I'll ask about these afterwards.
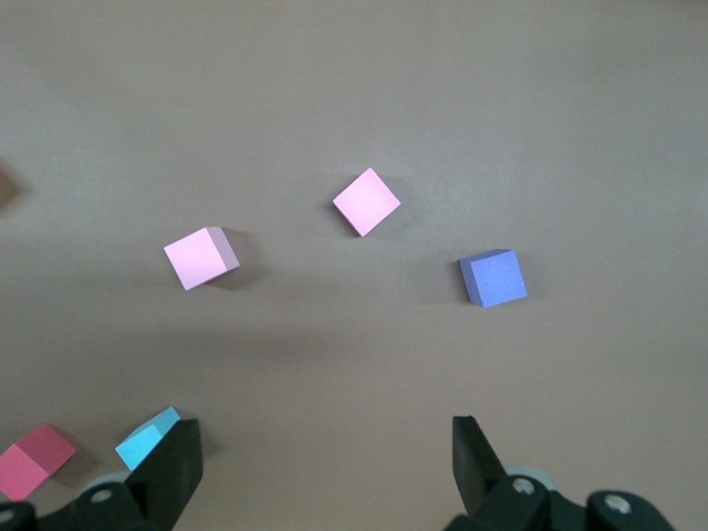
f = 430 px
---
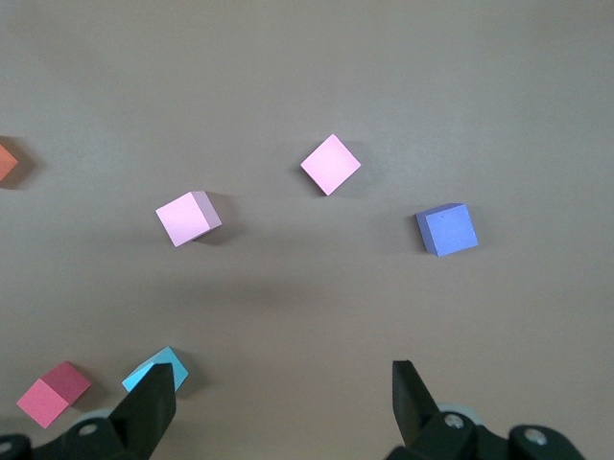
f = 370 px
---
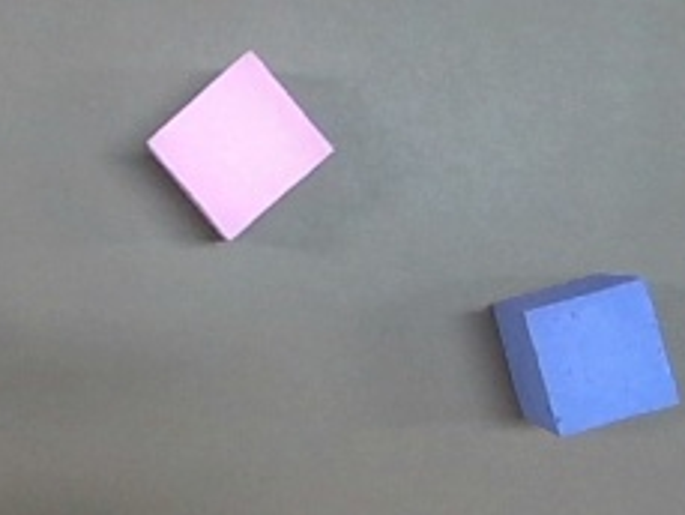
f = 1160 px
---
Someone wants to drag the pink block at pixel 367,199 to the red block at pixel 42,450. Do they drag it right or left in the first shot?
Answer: left
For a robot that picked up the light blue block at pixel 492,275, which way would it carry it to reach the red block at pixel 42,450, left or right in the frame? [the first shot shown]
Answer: left
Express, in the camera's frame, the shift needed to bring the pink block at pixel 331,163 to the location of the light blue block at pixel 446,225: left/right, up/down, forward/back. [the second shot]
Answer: 159 millimetres to the right, then 86 millimetres down, then 1 millimetre forward
